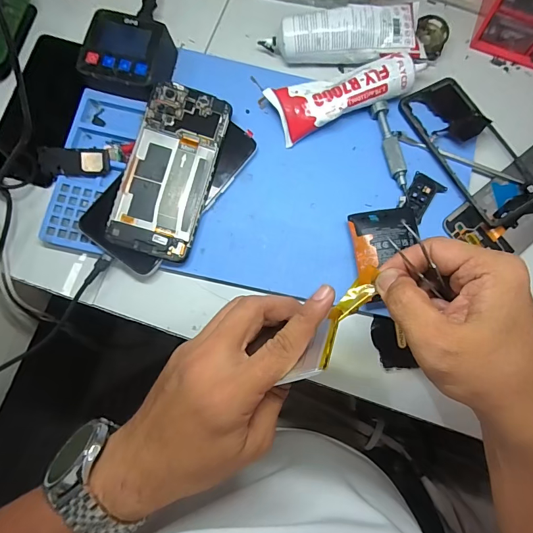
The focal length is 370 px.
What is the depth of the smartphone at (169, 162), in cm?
33.5
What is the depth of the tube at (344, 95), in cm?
36.0
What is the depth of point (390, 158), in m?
0.356
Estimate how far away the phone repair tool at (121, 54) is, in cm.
35.5
